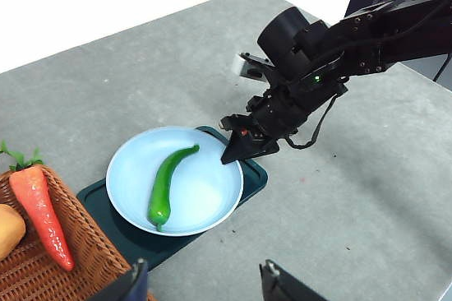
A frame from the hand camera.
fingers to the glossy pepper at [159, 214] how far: 37.9 cm
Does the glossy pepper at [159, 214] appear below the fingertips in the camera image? no
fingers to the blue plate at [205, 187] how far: 44.3 cm
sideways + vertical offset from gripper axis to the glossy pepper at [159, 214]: left by 6.4 cm and down by 12.6 cm
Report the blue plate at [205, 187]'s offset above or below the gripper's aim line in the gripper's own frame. down by 11.3 cm
